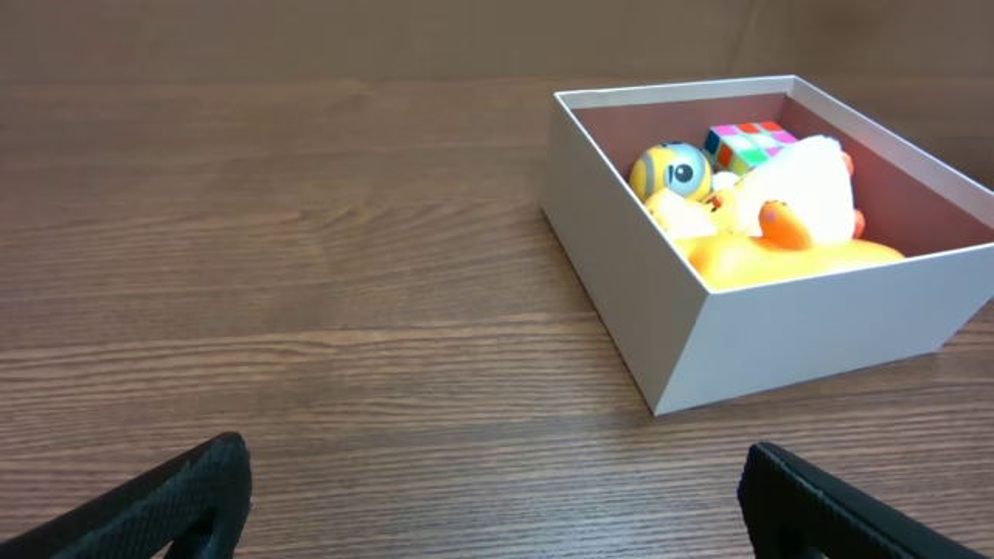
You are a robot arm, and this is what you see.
end effector line-up move for the colour cube (cm; count left and up as positive) = -17.1, +0.2
the orange toy @ (x=740, y=261) depth value (cm) = 25.9
the orange toy @ (x=740, y=261) sideways distance from gripper (cm; count left as positive) = -12.4
